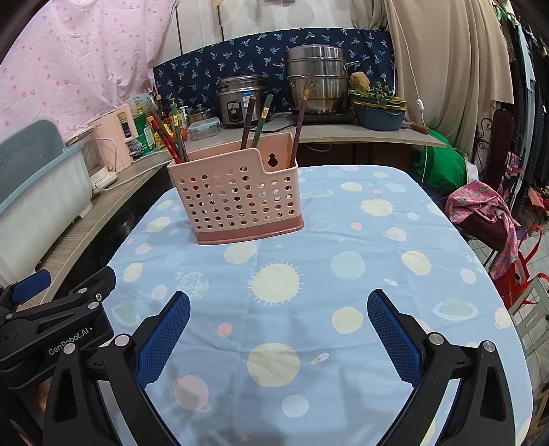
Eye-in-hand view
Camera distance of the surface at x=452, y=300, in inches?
Approx. 7.7 inches

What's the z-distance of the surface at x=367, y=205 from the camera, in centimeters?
Approx. 38.8 centimeters

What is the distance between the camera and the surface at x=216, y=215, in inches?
Approx. 13.0 inches

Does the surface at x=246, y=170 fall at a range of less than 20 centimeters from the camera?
No

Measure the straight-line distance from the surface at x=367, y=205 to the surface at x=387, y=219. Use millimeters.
Approx. 56 millimeters

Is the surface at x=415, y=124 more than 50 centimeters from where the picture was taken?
Yes

